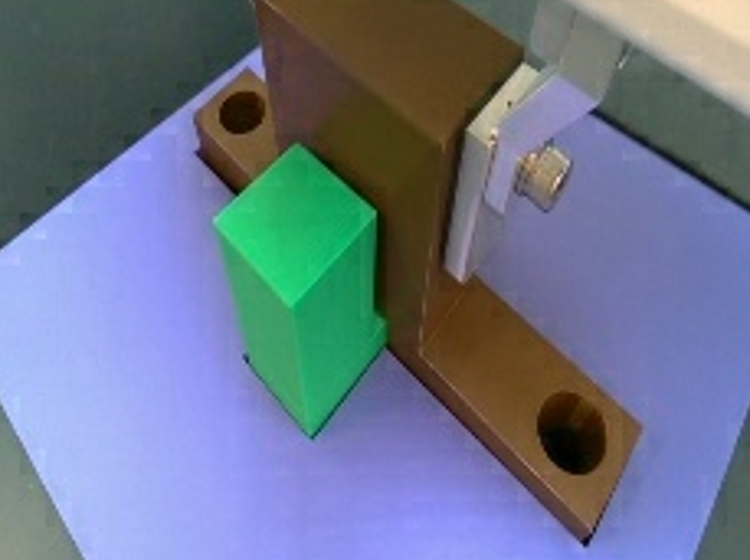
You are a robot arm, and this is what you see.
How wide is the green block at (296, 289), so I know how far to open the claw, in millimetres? 61 millimetres
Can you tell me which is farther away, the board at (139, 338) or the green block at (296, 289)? the board
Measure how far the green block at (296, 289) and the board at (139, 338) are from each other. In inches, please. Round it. 3 inches
